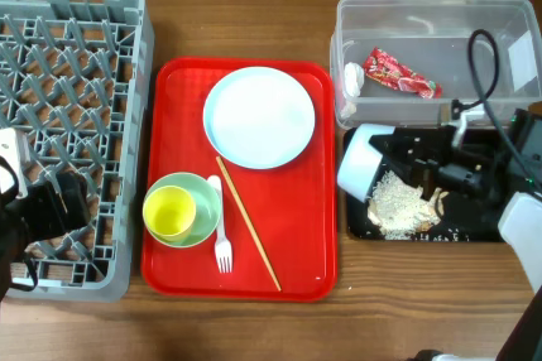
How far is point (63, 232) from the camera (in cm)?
65.0
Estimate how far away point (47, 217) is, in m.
0.646
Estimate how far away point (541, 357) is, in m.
0.438
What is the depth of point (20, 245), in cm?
60.0
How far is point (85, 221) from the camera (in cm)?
66.5
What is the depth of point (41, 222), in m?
0.647
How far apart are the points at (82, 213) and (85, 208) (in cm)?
0.6
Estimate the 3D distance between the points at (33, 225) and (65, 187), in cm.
5.9
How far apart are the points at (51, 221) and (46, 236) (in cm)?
2.1
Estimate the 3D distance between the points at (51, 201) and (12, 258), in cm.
8.4
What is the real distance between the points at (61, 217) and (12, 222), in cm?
6.4
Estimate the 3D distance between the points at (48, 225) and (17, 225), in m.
0.055
